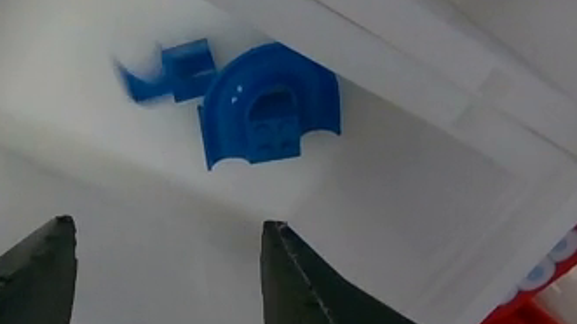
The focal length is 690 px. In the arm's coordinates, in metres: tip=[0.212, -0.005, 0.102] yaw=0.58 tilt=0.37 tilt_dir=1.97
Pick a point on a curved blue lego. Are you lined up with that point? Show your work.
Curved blue lego: at (267, 105)
Where the gripper would land: (157, 70)
Offset right in the image ≈ 0.035 m
Offset up in the image ≈ -0.009 m
Image right, in the arm's axes = (cos(yaw), sin(yaw)) = (cos(0.58), sin(0.58)) = (0.836, 0.548)
Image up, in the arm's axes = (-sin(yaw), cos(yaw)) = (-0.548, 0.836)
Move = offset right × image right + offset up × image up = 0.035 × (0.836, 0.548) + (-0.009) × (-0.548, 0.836) = (0.034, 0.012) m
Goal = tip + move = (0.212, -0.005) + (0.034, 0.012) = (0.246, 0.007) m
Distance to move = √(0.034² + 0.012²) = 0.036 m
Lined up (within 0.02 m)? 0.036 ≥ 0.02, so no
